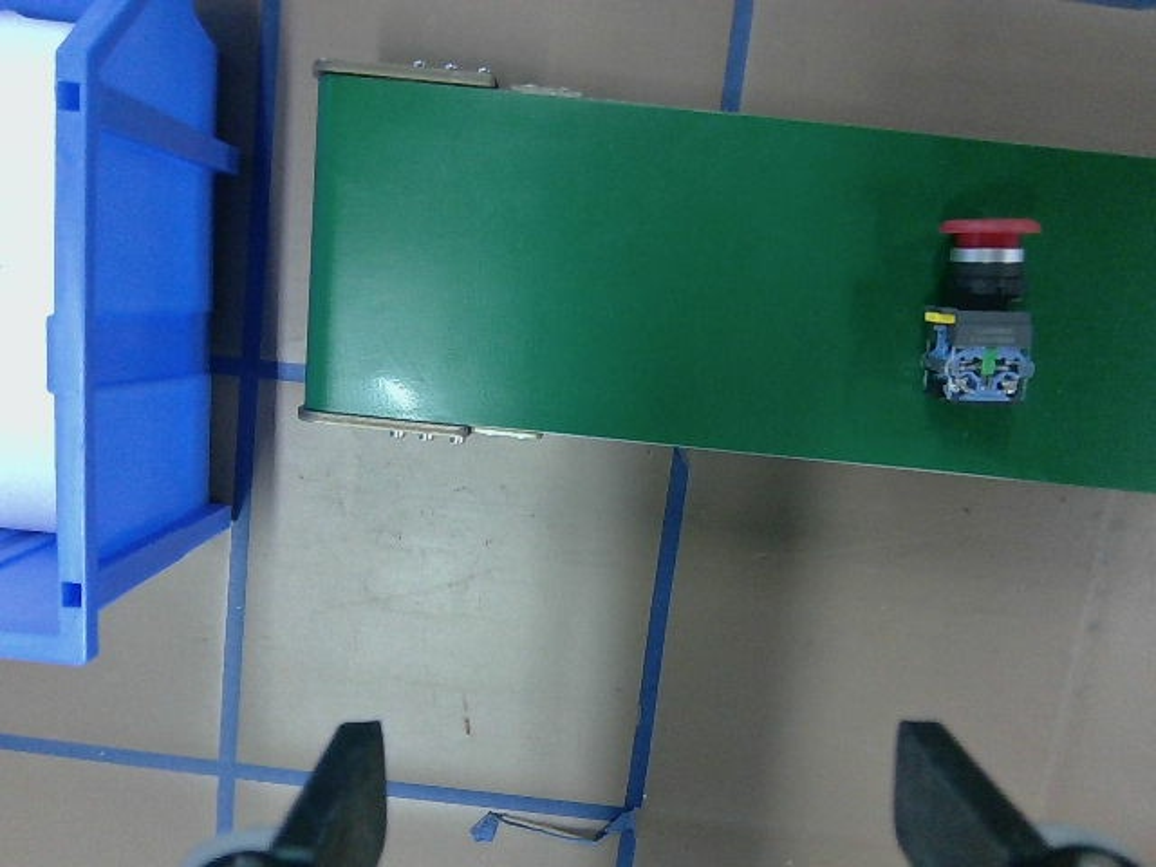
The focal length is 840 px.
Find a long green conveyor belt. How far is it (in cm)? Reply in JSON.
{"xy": [539, 262], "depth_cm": 38.0}
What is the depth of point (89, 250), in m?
0.317
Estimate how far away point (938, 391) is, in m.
0.380
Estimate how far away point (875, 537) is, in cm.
46.7
